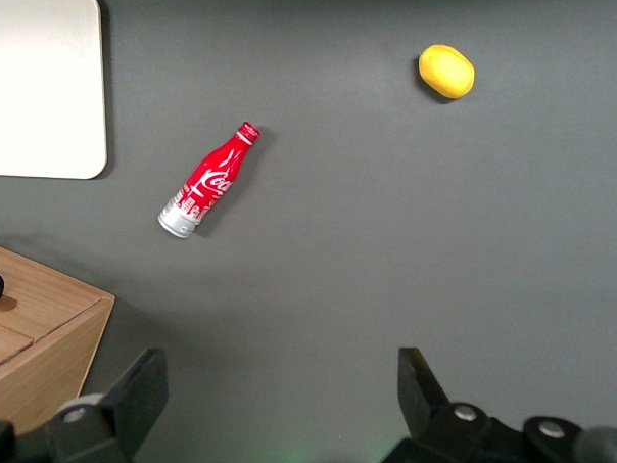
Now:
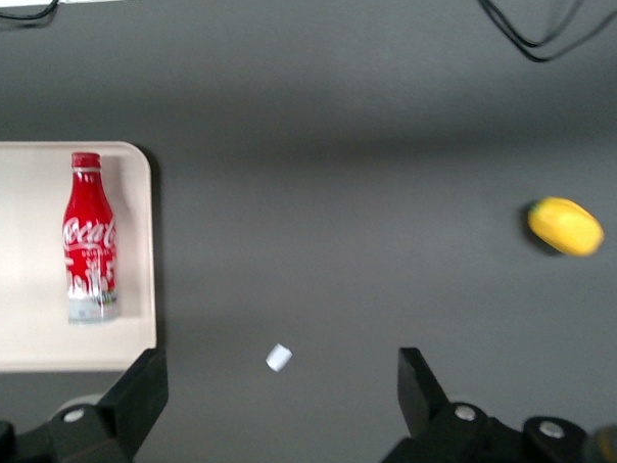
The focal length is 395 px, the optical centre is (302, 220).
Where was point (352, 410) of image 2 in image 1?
[263, 225]
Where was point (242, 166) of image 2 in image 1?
[175, 10]
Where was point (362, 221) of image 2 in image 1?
[275, 62]
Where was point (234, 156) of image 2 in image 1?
[169, 1]
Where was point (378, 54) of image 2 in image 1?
out of view
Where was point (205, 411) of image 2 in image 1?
[144, 218]
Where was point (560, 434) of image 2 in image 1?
on the gripper
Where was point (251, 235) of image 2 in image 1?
[182, 71]
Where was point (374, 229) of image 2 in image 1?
[285, 70]
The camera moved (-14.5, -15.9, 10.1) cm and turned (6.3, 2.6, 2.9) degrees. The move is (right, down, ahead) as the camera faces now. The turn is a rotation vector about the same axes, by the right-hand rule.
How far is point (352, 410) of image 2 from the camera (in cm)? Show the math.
In image 1: (263, 225)
Lens distortion: small
Corrected for the turn = (263, 225) rotated by (-6.3, -2.6, -2.9) degrees = (246, 271)
Parallax in y = 271 - 410 = -139 px
Pixels from centre = 271 - 220 = 51 px
Depth = (focal length * move down - pixels from centre * move ahead) / parallax = (395 * (-15.9) - 51 * 10.1) / (-139) = (-6280.5 - 515.1) / (-139) = -6795.6 / (-139) = 48.9 cm
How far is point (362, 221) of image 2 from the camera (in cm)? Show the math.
In image 1: (275, 62)
Lens distortion: small
Corrected for the turn = (275, 62) rotated by (-6.3, -2.6, -2.9) degrees = (252, 112)
Parallax in x = 252 - 362 = -110 px
Pixels from centre = 252 - 302 = -50 px
Depth = (focal length * move right - pixels from centre * move ahead) / parallax = (395 * (-14.5) - (-50) * 10.1) / (-110) = (-5727.5 - (-505)) / (-110) = -5222.5 / (-110) = 47.5 cm
